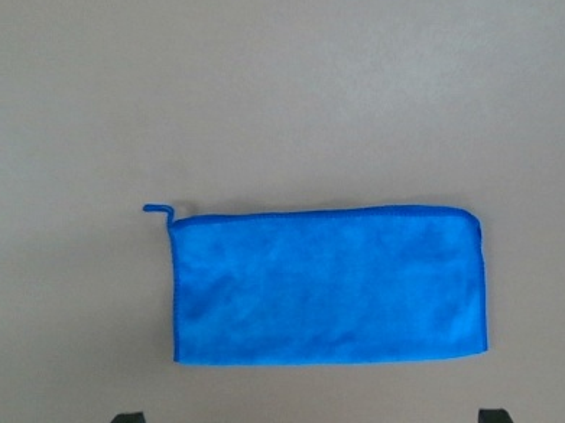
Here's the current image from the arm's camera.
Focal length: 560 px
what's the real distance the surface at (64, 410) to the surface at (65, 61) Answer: 0.335 meters.
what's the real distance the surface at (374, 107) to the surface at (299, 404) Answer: 0.296 meters.
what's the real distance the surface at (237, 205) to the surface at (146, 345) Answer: 0.164 meters.
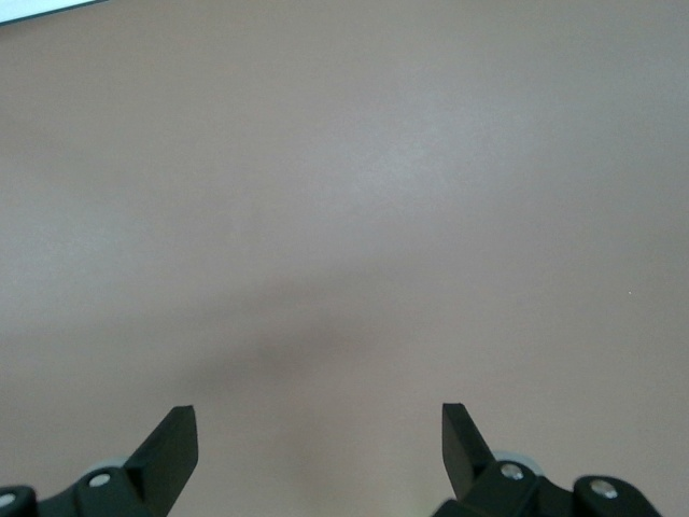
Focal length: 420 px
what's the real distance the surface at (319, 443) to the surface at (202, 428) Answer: 0.189 meters.
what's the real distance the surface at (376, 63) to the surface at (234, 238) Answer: 0.334 meters.
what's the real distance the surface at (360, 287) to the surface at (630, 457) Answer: 0.511 meters.
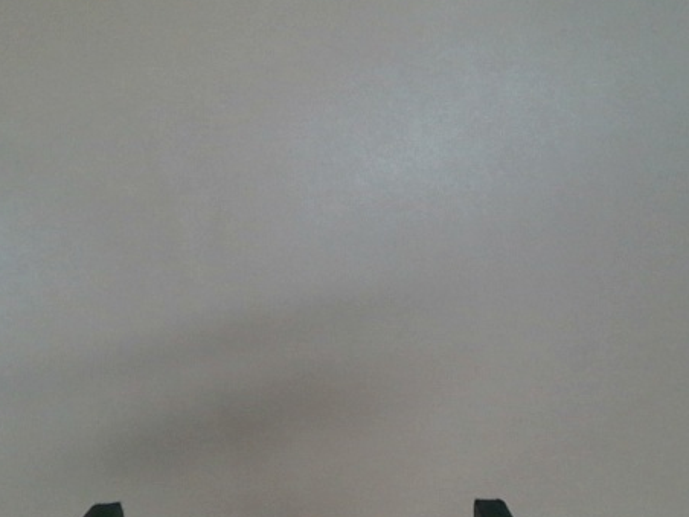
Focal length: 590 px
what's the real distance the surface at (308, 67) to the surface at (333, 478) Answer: 0.442 meters.
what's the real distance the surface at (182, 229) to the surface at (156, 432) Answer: 0.228 meters.
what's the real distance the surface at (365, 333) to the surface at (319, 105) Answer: 0.243 meters.
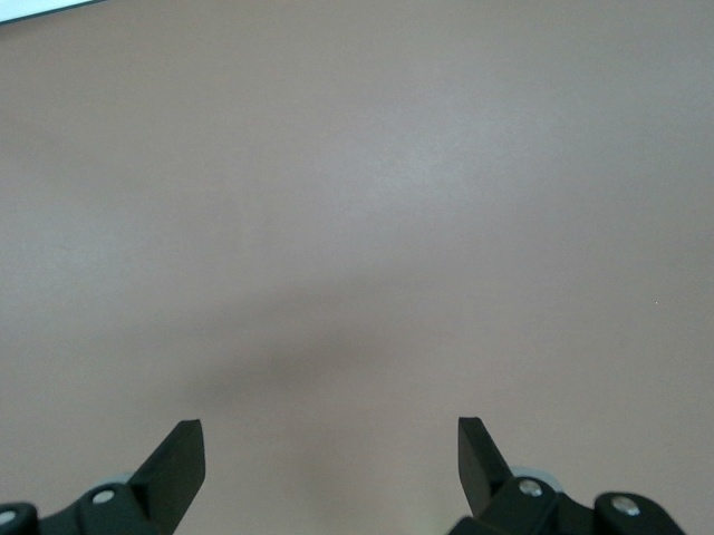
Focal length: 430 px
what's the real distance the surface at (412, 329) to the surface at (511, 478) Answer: 0.531 meters.
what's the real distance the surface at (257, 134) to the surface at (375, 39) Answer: 0.212 meters.
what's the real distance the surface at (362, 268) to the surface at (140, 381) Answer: 0.385 meters.
